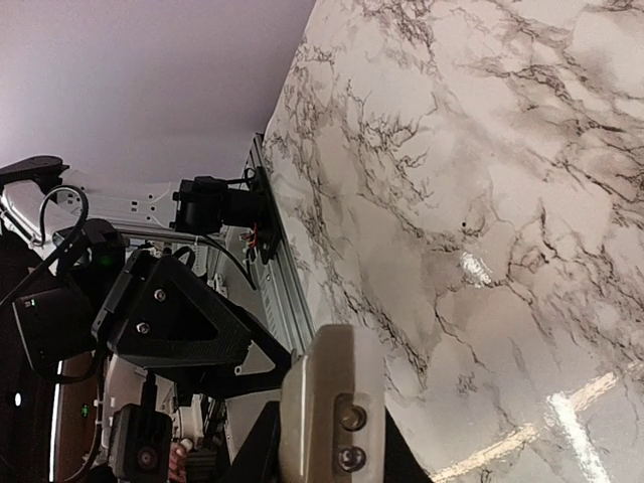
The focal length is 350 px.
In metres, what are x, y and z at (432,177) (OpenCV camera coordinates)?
(0.084, -0.044, 0.235)

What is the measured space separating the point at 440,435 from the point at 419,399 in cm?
3.1

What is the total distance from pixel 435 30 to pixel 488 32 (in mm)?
61

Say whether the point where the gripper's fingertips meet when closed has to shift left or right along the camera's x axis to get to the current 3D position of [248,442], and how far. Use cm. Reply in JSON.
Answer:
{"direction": "left", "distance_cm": 1.7}

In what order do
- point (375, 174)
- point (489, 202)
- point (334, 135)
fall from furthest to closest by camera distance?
point (334, 135) > point (375, 174) > point (489, 202)

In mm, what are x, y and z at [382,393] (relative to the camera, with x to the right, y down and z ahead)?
(13, 29, 61)

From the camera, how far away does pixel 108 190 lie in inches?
17.49

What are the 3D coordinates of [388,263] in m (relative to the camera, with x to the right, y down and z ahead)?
(0.059, 0.019, 0.271)

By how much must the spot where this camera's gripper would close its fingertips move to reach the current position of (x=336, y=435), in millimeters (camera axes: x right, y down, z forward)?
(2, -16, -38)

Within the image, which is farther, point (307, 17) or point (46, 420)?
point (46, 420)

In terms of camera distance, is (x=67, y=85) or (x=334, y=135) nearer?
(x=334, y=135)

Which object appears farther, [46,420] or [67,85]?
[46,420]

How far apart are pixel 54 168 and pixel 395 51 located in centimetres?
47.4

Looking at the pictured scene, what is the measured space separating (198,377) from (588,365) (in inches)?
8.68

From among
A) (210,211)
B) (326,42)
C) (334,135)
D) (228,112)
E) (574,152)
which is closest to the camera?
(574,152)

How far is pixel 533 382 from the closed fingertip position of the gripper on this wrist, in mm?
125

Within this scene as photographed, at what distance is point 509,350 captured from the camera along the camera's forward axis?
0.16 metres

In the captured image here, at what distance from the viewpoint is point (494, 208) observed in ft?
0.60

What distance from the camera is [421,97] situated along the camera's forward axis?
0.25 meters

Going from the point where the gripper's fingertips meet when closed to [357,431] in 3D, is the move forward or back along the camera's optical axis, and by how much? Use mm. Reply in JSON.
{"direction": "back", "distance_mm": 38}

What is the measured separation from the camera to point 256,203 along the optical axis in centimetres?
55.2

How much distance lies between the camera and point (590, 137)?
128mm

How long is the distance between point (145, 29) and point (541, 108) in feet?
2.06

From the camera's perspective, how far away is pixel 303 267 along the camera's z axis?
41.9 centimetres

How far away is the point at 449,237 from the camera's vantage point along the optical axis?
0.706 feet

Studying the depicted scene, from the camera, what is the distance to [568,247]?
13.9cm

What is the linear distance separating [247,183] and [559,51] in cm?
56.7
